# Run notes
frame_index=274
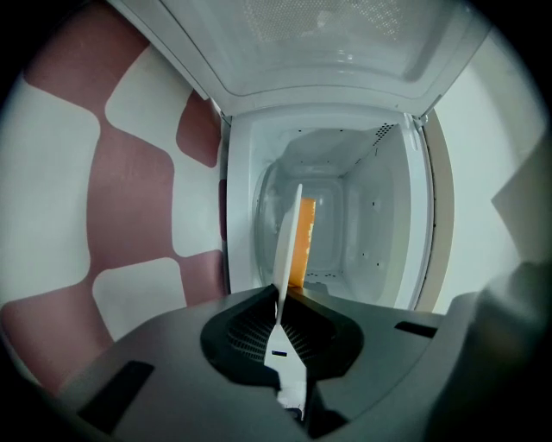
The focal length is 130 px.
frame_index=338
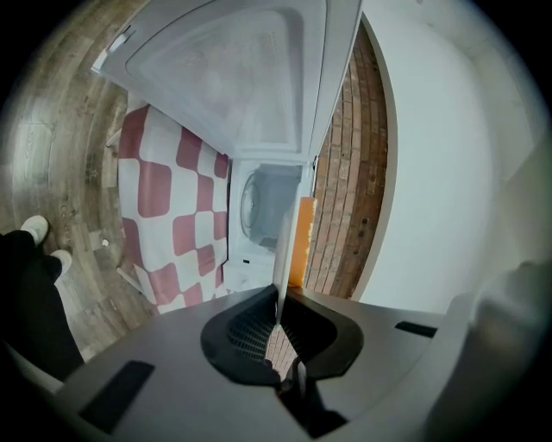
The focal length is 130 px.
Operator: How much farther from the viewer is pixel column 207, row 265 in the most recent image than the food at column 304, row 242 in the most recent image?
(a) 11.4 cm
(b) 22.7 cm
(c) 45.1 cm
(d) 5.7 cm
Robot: (b)
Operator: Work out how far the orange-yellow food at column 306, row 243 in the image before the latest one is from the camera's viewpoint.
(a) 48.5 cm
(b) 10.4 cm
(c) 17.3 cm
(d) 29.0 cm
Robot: (b)
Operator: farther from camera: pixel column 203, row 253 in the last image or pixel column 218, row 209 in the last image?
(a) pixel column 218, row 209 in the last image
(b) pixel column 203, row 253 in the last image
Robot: (a)
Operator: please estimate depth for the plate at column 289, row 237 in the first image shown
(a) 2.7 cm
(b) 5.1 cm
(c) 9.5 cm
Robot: (c)
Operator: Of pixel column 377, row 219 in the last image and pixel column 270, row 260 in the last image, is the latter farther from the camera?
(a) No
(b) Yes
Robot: (a)
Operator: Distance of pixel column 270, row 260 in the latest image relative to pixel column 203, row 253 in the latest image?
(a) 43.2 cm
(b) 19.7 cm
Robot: (b)
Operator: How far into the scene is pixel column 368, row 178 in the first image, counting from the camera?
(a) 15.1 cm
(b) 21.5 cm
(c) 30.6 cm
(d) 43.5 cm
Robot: (b)
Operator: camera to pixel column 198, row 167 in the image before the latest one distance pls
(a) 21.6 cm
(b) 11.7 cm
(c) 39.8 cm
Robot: (b)
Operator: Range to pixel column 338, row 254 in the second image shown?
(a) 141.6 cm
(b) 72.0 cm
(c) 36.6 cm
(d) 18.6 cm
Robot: (b)
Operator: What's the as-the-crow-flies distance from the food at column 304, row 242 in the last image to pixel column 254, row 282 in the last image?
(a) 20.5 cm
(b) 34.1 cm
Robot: (b)
